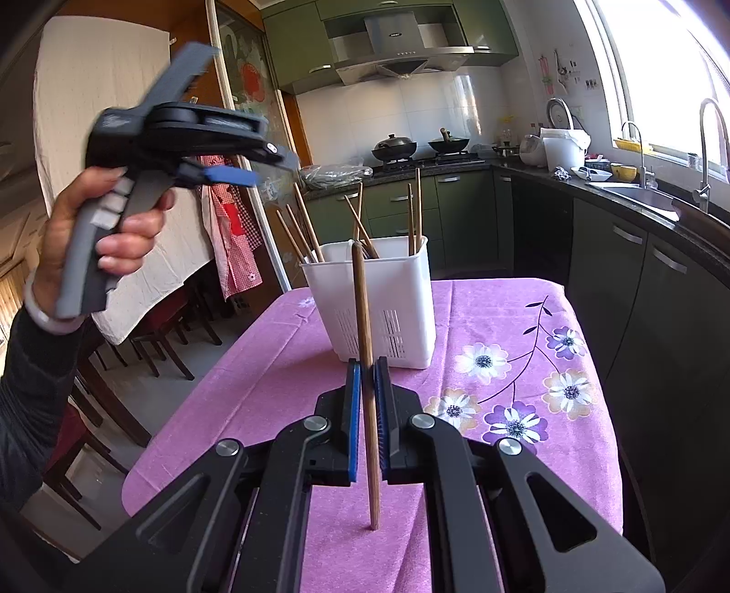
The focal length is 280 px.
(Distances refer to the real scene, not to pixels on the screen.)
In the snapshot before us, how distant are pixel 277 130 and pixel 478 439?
195.1 cm

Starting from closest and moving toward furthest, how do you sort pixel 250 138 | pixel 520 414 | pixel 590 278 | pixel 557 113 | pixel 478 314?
pixel 250 138
pixel 520 414
pixel 478 314
pixel 590 278
pixel 557 113

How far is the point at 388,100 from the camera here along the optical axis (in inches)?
71.80

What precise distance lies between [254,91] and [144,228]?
1.693 metres

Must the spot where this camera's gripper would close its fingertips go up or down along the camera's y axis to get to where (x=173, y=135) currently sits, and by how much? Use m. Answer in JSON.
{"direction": "up", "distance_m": 0.142}

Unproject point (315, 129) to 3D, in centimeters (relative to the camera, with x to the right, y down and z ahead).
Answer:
(-38.4, -141.4, 198.4)

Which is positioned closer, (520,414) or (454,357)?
(520,414)

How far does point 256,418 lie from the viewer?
1.110ft

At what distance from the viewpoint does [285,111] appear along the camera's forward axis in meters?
1.687

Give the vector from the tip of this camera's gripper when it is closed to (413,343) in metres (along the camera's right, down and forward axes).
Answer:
(0.059, 0.014, 0.202)

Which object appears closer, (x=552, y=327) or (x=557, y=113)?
(x=552, y=327)

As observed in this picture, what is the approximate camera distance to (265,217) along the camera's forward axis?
1.281m

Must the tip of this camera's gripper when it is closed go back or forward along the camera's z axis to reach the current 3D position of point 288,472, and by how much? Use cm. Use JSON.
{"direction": "back", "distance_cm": 6.9}

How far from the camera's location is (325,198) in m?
1.766

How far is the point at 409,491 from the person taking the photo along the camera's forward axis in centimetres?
21.8

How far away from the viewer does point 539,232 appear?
1.145 metres

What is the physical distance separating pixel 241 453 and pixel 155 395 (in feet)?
7.104

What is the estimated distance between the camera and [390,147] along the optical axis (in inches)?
66.75

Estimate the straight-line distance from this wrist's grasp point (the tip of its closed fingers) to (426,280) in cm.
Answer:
20.1

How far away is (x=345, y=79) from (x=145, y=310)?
6.390ft

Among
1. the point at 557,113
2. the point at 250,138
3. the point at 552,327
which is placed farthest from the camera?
the point at 557,113

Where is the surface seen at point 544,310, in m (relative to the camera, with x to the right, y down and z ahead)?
(0.290, 0.015, 0.382)

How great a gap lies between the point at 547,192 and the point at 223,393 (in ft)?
4.351

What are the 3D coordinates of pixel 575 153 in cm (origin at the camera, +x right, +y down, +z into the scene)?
(96.5, -67.4, 86.9)

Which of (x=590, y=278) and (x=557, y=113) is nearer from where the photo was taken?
(x=590, y=278)

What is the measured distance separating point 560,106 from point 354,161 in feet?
5.278

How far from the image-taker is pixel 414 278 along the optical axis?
0.281 metres
